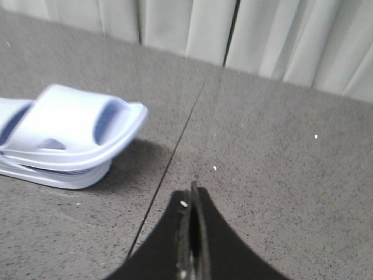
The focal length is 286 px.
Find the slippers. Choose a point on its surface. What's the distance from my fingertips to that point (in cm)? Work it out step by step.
Where the fingertips would meet: pixel (192, 212), depth ≈ 11.7 cm
Slippers: pixel (70, 137), depth ≈ 30.6 cm
Forward = object depth - fingertip depth = 30.6 - 11.7 = 18.9 cm
Right of the fingertips ≈ -12.4 cm
Down from the fingertips ≈ -2.8 cm
Straight-line distance = sqrt(forward^2 + right^2 + down^2) = sqrt(18.9^2 + (-12.4)^2 + (-2.8)^2) = 22.8 cm
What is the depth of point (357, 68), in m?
0.576
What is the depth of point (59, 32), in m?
0.664
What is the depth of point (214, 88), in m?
0.573
